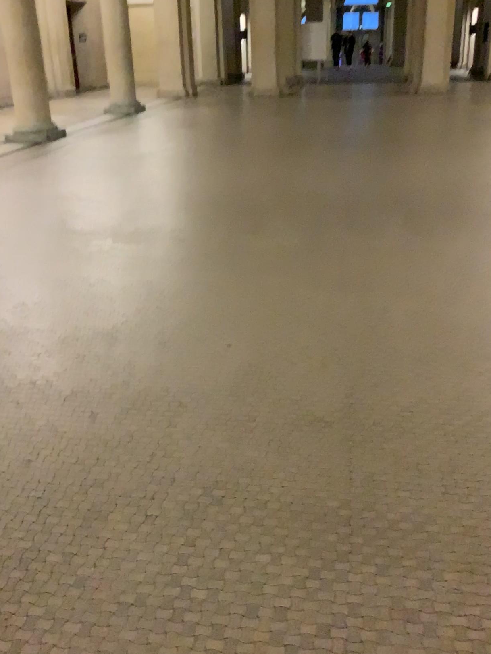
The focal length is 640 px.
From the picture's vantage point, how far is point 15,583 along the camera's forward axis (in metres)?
1.88

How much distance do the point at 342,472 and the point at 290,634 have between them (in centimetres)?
70

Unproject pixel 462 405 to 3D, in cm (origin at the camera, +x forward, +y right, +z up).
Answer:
(265, 90, -32)

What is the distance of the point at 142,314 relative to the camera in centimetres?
361

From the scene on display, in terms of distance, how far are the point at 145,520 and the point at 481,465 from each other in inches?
46.6

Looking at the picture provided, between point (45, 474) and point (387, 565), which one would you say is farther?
point (45, 474)

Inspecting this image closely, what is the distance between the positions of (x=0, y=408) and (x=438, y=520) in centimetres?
181

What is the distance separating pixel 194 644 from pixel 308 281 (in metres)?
2.60

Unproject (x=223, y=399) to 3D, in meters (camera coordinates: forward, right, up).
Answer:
(2.76, -0.09, -0.31)

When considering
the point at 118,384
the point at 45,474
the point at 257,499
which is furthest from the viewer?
the point at 118,384

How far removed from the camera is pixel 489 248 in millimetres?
4413

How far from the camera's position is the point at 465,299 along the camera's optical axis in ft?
11.9

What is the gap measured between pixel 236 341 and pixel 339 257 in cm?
140

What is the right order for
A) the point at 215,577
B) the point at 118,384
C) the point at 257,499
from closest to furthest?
the point at 215,577
the point at 257,499
the point at 118,384

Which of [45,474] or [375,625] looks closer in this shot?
[375,625]

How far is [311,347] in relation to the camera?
10.4ft

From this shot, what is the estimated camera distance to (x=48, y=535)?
205 centimetres

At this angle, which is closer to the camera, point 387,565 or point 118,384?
point 387,565

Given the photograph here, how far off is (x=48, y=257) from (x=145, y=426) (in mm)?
2340

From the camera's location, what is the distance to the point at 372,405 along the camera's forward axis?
2.67 m

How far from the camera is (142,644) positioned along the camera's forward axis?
169 cm

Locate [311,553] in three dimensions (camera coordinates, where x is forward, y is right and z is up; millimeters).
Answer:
(1946, 200, -679)

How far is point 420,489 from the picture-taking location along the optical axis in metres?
2.19
